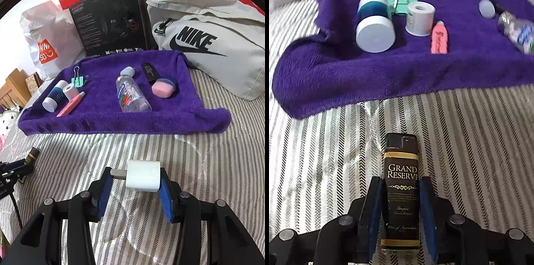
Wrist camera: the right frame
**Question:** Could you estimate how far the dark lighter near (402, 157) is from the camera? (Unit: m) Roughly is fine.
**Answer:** It's about 0.13 m away.

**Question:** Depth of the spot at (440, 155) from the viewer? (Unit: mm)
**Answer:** 138 mm or so.

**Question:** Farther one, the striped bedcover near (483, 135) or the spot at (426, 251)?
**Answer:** The striped bedcover near (483, 135) is deeper.

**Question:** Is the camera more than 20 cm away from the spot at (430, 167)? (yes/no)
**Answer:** no

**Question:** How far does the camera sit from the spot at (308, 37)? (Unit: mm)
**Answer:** 129 mm, roughly.

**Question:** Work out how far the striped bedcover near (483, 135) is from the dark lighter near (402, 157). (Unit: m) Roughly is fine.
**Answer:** Looks like 0.07 m.

